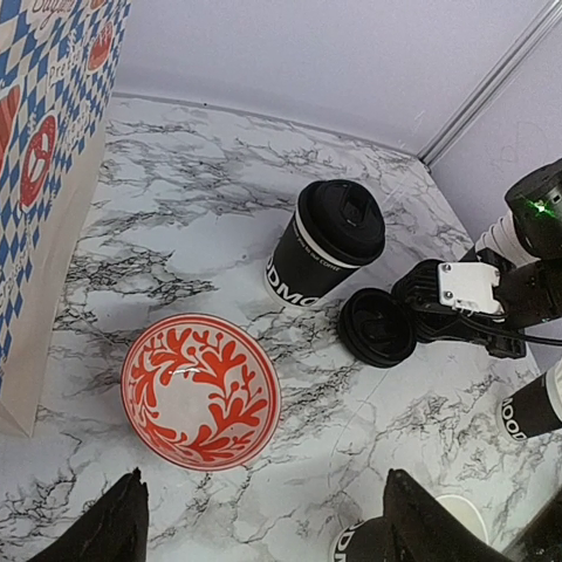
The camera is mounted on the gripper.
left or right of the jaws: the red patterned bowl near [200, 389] left
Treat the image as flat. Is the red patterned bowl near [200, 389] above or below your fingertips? above
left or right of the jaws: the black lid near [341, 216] right
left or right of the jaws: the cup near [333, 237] right
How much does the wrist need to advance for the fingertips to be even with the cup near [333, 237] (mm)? 243 mm
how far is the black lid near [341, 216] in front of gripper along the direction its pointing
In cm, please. 25.9 cm
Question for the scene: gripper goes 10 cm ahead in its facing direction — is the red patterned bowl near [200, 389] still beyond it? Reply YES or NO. YES
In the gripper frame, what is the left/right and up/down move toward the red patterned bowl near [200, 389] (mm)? 50 mm to the left / 113 mm down
